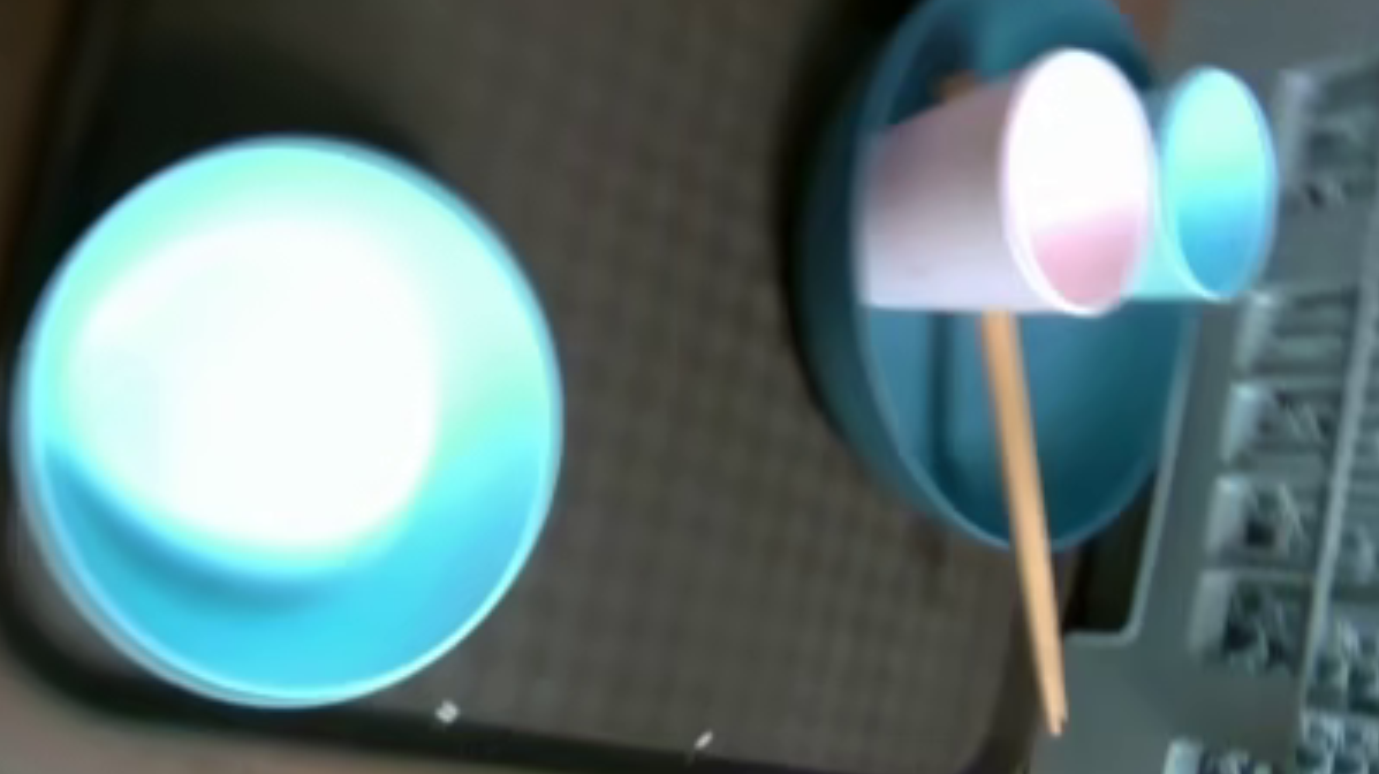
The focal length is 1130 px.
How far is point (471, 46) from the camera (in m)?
0.308
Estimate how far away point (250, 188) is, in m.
0.240
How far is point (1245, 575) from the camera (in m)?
0.444
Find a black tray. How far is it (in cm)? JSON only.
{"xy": [748, 634], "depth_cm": 38.3}
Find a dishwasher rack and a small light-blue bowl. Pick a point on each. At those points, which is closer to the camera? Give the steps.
Dishwasher rack: at (1346, 381), depth: about 42.8 cm
Small light-blue bowl: at (347, 319), depth: about 28.2 cm
Comparison: 28.2 < 42.8
Closer to the camera: small light-blue bowl
